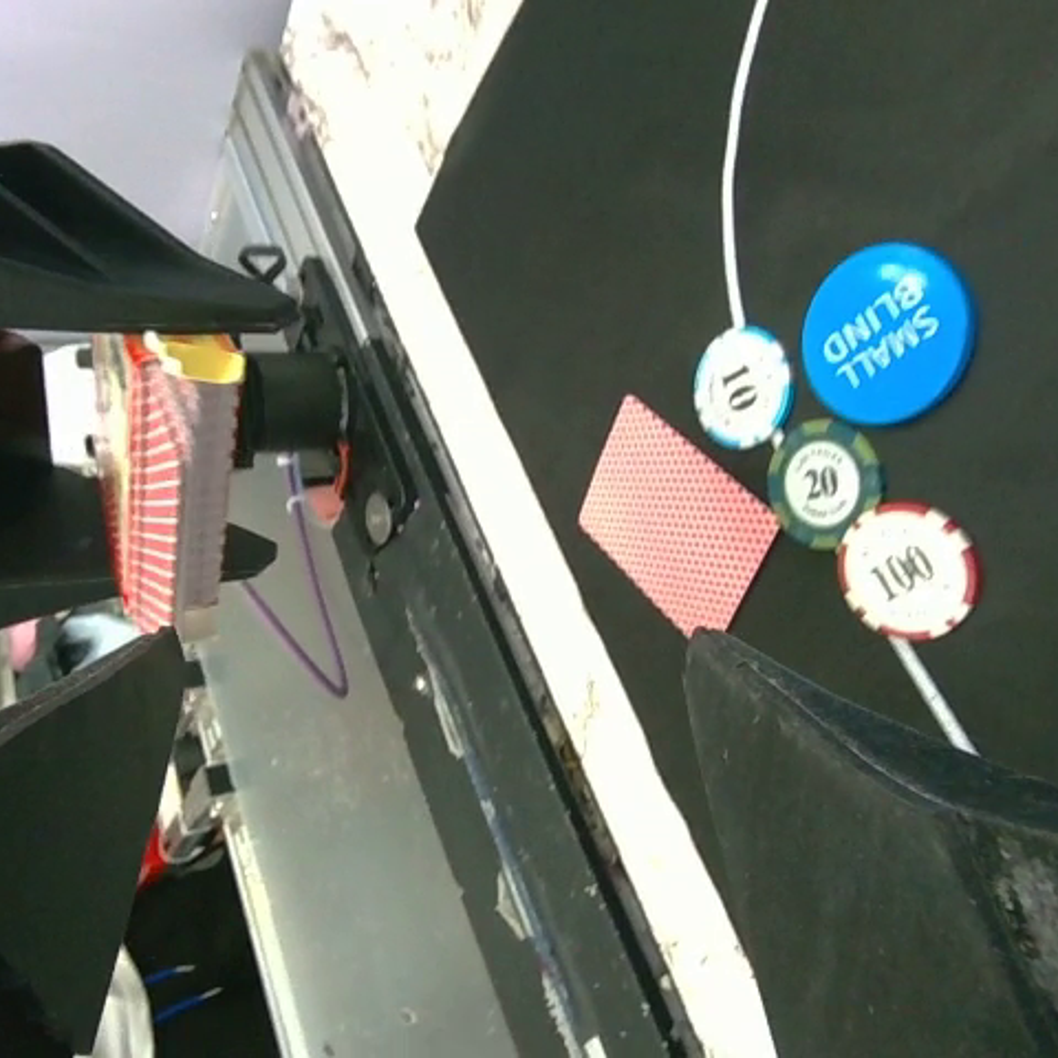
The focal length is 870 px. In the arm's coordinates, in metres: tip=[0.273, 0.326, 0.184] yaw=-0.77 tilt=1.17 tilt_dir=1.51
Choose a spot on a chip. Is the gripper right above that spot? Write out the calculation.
Chip: pixel (907, 563)
Spot straight below the gripper: (945, 564)
Error right in the image: about -0.011 m
Error up in the image: about -0.001 m
Image right, in the arm's axes = (cos(yaw), sin(yaw)) = (cos(-0.77), sin(-0.77)) = (0.718, -0.696)
Image up, in the arm's axes = (-sin(yaw), cos(yaw)) = (0.696, 0.718)
Move = error right * image right + error up * image up = -0.011 * (0.718, -0.696) + (-0.001) * (0.696, 0.718) = (-0.009, 0.007) m
Target = tip + move = (0.273, 0.326) + (-0.009, 0.007) = (0.264, 0.333) m
Distance to move = sqrt((-0.009)^2 + 0.007^2) = 0.011 m
Lined up (within 0.02 m)? 0.011 < 0.02, so yes
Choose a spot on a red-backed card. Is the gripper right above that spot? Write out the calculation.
Red-backed card: pixel (666, 512)
Spot straight below the gripper: (945, 564)
Error right in the image: about -0.107 m
Error up in the image: about 0.009 m
Image right, in the arm's axes = (cos(yaw), sin(yaw)) = (cos(-0.77), sin(-0.77)) = (0.718, -0.696)
Image up, in the arm's axes = (-sin(yaw), cos(yaw)) = (0.696, 0.718)
Move = error right * image right + error up * image up = -0.107 * (0.718, -0.696) + 0.009 * (0.696, 0.718) = (-0.071, 0.081) m
Target = tip + move = (0.273, 0.326) + (-0.071, 0.081) = (0.202, 0.407) m
Distance to move = sqrt((-0.071)^2 + 0.081^2) = 0.108 m
Lined up (within 0.02 m)? 0.108 >= 0.02, so no
